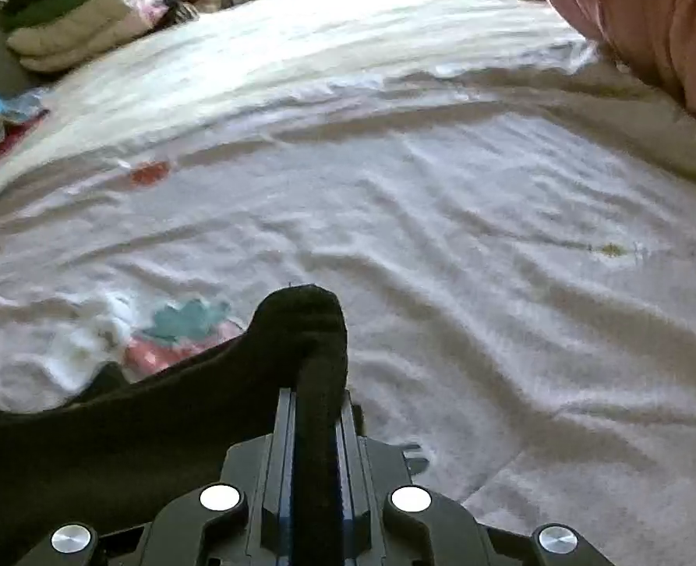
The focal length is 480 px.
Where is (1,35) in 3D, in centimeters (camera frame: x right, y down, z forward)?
(-118.5, -87.5, 117.0)

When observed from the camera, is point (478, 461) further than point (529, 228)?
No

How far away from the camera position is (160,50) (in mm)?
1049

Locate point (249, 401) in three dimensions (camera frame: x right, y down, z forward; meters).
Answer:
(-0.032, 0.039, 0.151)

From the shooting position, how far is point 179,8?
1.475 meters

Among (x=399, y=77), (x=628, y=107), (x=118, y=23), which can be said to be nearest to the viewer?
(x=628, y=107)

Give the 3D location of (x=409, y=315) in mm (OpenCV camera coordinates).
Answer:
(31, 16, 241)

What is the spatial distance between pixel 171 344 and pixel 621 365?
0.779 feet

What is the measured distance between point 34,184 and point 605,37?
623mm

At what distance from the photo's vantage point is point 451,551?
6.3cm

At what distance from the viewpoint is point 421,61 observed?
506 millimetres

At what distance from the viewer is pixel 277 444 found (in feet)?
0.303

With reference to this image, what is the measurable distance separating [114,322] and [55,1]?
1560mm

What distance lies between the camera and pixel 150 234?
354 mm

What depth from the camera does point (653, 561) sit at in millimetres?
124

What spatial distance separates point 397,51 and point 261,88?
18.5cm

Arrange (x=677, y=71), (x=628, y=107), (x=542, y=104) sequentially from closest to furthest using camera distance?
1. (x=677, y=71)
2. (x=628, y=107)
3. (x=542, y=104)

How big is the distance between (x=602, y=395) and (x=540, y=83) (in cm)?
30.8

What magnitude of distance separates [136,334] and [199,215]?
0.121 m

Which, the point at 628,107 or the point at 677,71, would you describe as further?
the point at 628,107

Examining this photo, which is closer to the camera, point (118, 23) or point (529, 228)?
point (529, 228)

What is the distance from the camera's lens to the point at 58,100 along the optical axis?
94.4 centimetres

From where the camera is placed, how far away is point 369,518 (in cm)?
7.4
